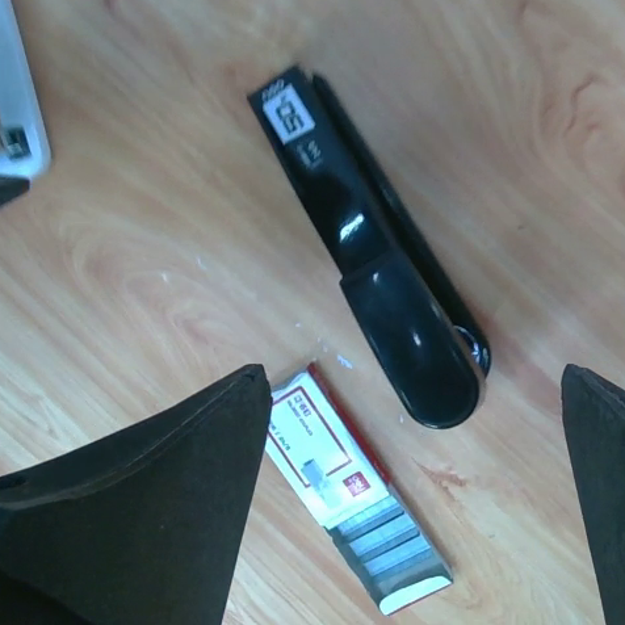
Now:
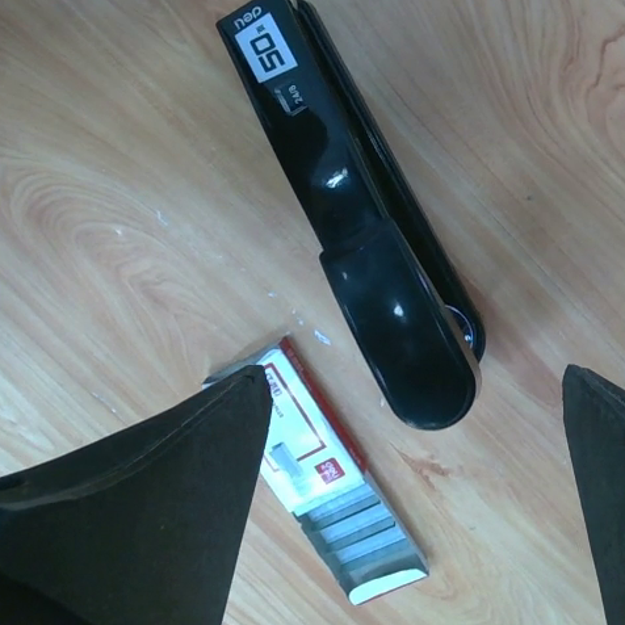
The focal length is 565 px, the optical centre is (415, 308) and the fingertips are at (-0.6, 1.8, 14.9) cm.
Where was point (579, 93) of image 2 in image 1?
[558, 134]
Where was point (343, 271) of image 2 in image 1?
[359, 295]
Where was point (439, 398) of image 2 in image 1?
[445, 396]
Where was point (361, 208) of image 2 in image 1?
[372, 239]
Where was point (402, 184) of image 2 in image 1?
[408, 221]
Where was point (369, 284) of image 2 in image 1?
[381, 304]
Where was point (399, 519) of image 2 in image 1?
[423, 530]
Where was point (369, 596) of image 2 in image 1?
[398, 606]
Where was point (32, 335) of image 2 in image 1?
[89, 373]
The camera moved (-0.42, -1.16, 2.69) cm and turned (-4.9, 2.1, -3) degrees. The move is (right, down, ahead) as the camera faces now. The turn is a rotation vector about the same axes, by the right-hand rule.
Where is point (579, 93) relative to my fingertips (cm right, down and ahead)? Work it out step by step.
In image 1: (558, 134)
Lens distortion: small
Without the rotation = (558, 134) rotated by (4.9, -2.1, 3) degrees = (550, 89)
Parallax in x = 550 - 579 = -29 px
Pixels from centre = 550 - 415 = 135 px
Depth = (focal length * move right - pixels from centre * move ahead) / parallax = (565 * (-0.42) - 135 * 2.69) / (-29) = (-237.3 - 363.15) / (-29) = -600.45 / (-29) = 20.7 cm
Right of the camera = (x - centre x) * depth / focal length = (579 - 415) * 20.7 / 565 = 6.0 cm
Down from the camera = (y - centre y) * depth / focal length = (93 - 308) * 20.7 / 565 = -7.9 cm
Offset = (right, down, depth) - fingertips = (6.0, -7.9, 20.7) - (-0.6, 1.8, 14.9) = (6.6, -9.7, 5.8) cm
Between the fingers? no
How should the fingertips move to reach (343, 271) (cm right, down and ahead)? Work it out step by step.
In image 1: (359, 295)
Lens distortion: small
Without the rotation = (359, 295) rotated by (4.9, -2.1, 3) degrees = (340, 243)
Parallax in y = 243 - 271 = -28 px
Pixels from centre = 243 - 308 = -65 px
Depth = (focal length * move down - pixels from centre * move ahead) / parallax = (565 * (-1.16) - (-65) * 2.69) / (-28) = (-655.4 - (-174.85)) / (-28) = -480.55 / (-28) = 17.2 cm
Right of the camera = (x - centre x) * depth / focal length = (343 - 415) * 17.2 / 565 = -2.2 cm
Down from the camera = (y - centre y) * depth / focal length = (271 - 308) * 17.2 / 565 = -1.1 cm
Offset = (right, down, depth) - fingertips = (-2.2, -1.1, 17.2) - (-0.6, 1.8, 14.9) = (-1.6, -2.9, 2.3) cm
Between the fingers? no
